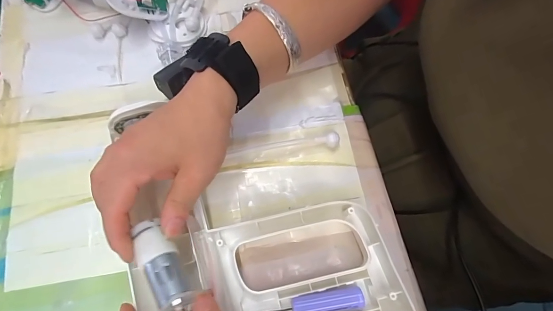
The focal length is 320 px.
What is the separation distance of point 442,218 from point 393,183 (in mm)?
53

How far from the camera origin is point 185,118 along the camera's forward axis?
0.200 m

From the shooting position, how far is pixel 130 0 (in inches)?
11.42

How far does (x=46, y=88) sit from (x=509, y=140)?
14.71 inches

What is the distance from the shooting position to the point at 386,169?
34.0 centimetres

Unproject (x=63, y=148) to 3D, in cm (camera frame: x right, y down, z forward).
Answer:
(-19.5, -0.7, 28.1)

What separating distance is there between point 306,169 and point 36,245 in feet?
0.766

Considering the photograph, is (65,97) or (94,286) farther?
(65,97)

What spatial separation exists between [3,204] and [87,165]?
77 millimetres

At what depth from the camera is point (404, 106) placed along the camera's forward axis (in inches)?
13.09

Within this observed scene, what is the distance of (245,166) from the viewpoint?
11.13 inches

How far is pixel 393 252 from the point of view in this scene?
0.268m

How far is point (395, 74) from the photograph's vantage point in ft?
1.156

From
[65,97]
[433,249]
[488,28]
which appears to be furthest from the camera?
[433,249]

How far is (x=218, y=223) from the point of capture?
26.3 cm

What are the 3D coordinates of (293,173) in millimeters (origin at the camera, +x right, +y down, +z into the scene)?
(14, 15, 283)

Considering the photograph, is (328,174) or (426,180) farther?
(426,180)

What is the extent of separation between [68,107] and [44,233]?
0.118 meters

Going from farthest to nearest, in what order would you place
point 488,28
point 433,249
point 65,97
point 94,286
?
point 433,249
point 65,97
point 94,286
point 488,28

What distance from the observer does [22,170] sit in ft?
0.894

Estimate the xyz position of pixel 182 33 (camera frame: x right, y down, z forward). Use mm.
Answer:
(-95, -124, 316)

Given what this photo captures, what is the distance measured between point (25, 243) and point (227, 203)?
169mm

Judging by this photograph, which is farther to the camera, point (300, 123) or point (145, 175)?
point (300, 123)
